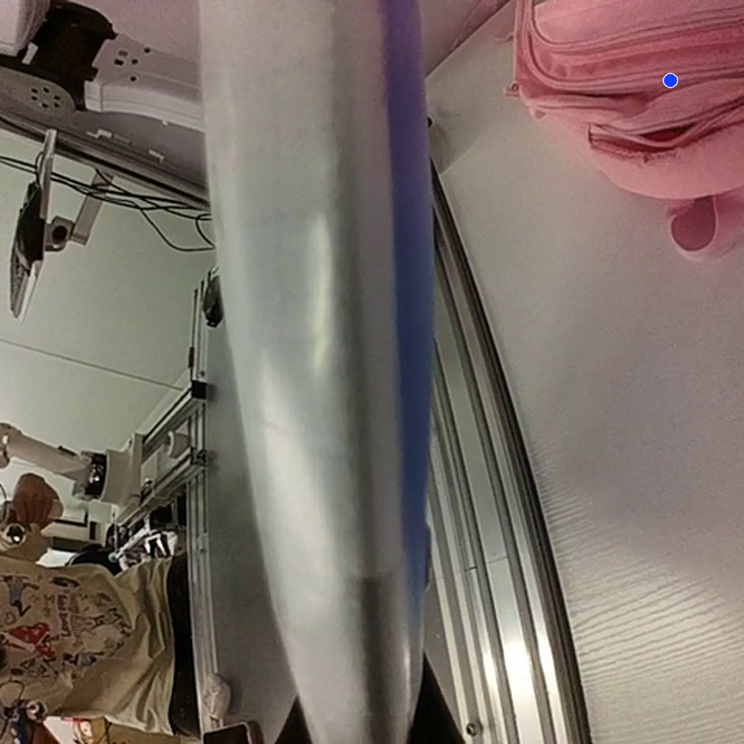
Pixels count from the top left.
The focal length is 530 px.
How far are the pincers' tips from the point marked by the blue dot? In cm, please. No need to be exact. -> 34 centimeters.
